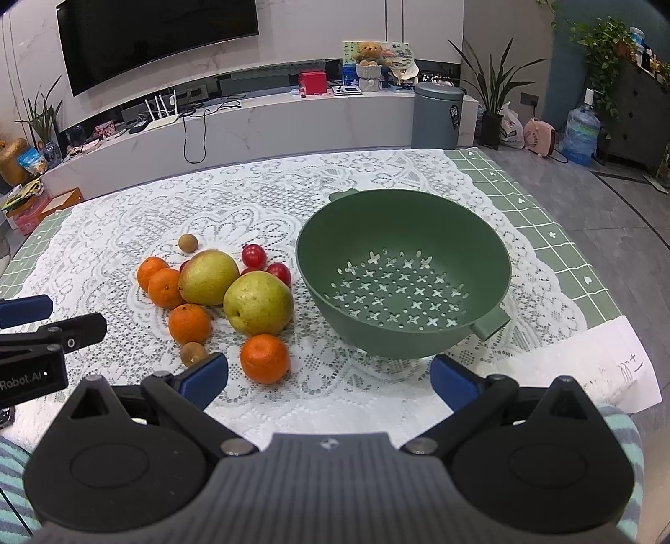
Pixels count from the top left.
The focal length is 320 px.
Prompt: Which is horizontally closer to the left edge of the image, the orange at pixel (264, 355) or the colander?
Response: the orange

Prompt: If only the left half of the picture were kept, would the pear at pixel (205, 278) be cropped out?
Response: no

Prompt: Of the orange at pixel (264, 355) and the colander, how many sit further right in the photo than the colander: one or none?
Response: none

Prompt: Which vertical edge of the frame is the closest one to the pear, left or right?
Response: left

